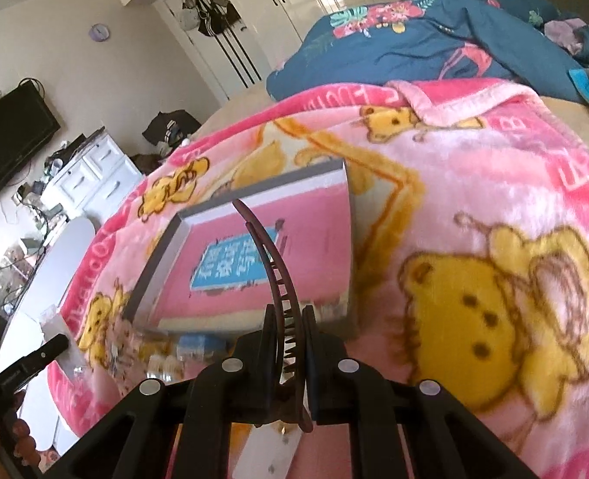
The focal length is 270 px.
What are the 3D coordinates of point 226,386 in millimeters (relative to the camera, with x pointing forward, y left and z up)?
(63, 18, -40)

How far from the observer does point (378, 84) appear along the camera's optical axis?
0.450m

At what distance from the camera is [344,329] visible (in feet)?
0.648

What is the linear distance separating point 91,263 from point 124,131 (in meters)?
1.853

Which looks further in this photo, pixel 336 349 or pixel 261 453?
pixel 261 453

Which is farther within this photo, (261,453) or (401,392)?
(261,453)

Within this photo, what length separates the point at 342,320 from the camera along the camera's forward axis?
188 millimetres

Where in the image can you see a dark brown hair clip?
[268, 262]

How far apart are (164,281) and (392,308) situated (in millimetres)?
334

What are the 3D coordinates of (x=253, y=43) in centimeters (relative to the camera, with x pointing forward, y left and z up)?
(254.1, 47.4, 236.1)

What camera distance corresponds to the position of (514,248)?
183mm

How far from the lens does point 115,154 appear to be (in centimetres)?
136.2

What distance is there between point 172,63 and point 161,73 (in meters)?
0.309

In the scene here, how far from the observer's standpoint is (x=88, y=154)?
1.165 metres

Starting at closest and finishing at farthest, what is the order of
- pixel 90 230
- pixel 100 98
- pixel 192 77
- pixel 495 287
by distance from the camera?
pixel 495 287 < pixel 90 230 < pixel 100 98 < pixel 192 77

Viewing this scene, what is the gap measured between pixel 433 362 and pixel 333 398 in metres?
0.143

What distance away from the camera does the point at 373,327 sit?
0.209 metres

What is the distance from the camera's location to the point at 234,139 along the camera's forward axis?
625 millimetres
